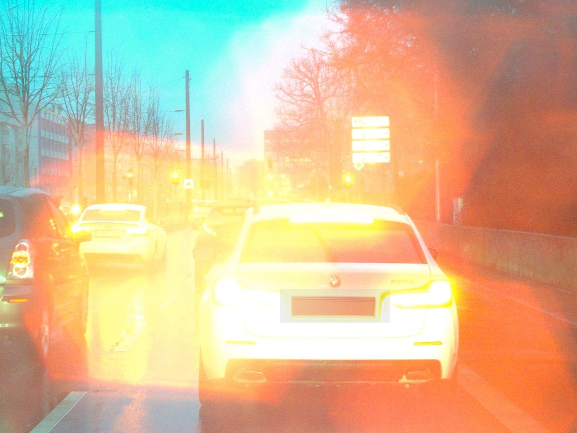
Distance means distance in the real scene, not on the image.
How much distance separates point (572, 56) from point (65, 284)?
20.5 m

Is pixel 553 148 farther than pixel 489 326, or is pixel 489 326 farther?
pixel 553 148

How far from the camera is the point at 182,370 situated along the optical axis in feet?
30.3

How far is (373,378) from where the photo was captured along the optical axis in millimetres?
9215

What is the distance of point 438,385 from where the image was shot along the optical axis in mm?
9215

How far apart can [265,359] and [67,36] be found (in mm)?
27634

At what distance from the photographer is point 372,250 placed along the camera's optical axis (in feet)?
30.3

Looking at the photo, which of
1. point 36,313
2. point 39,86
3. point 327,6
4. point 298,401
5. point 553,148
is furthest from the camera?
point 327,6

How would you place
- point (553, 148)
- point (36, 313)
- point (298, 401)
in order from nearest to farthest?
point (298, 401) → point (36, 313) → point (553, 148)

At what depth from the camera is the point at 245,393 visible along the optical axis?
911 cm

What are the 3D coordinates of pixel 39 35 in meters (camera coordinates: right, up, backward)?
(-6.19, 4.46, -35.26)

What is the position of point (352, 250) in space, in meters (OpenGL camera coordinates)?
(0.42, -0.22, -9.23)

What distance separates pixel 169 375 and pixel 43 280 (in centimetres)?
295

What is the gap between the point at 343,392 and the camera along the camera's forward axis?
9246 millimetres

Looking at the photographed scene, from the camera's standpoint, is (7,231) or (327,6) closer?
(7,231)

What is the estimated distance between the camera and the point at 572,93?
30196 millimetres

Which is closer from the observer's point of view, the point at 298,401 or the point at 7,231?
the point at 298,401

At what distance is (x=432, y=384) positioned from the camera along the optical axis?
9.24 metres

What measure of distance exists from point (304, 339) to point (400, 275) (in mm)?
751

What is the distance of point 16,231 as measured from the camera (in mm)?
11638

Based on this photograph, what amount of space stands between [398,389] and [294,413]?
69 centimetres

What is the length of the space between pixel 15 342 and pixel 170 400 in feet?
9.19

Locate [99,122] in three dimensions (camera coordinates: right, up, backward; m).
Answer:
(-6.08, 3.01, -45.56)
